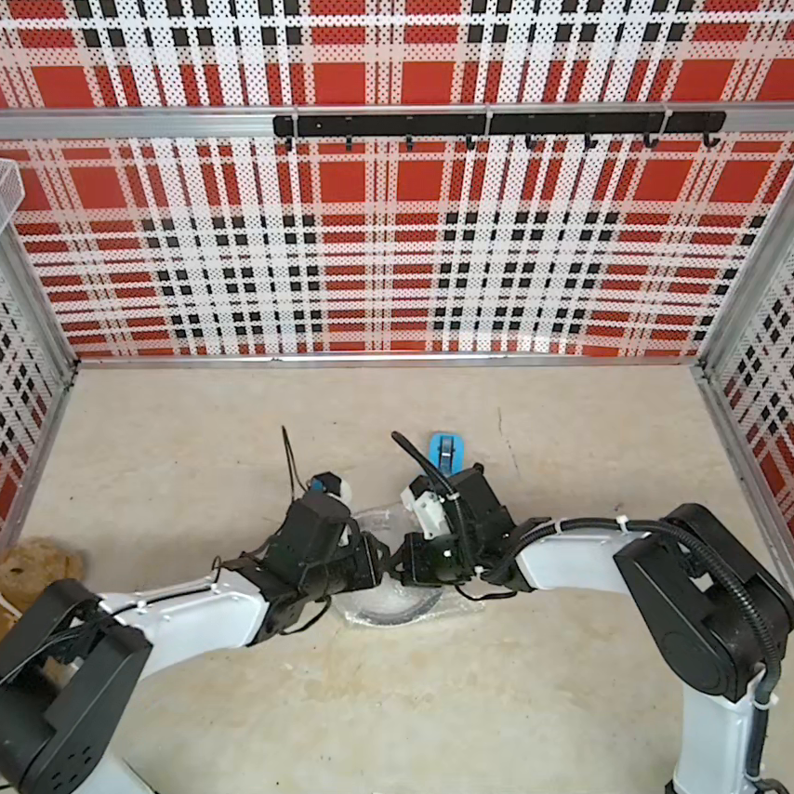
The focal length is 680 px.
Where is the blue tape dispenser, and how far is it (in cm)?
(446, 452), 104.9 cm
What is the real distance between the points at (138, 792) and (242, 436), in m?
0.608
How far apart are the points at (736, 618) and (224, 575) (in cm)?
43.8
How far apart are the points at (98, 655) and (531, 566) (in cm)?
43.1
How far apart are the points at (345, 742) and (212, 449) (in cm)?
50.1
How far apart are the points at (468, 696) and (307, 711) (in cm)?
20.4
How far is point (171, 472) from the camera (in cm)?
109.2
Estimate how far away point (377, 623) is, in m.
0.900
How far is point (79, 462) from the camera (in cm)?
109.8
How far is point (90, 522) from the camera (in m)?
1.033
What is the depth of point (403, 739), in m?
0.829
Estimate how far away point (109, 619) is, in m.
0.496
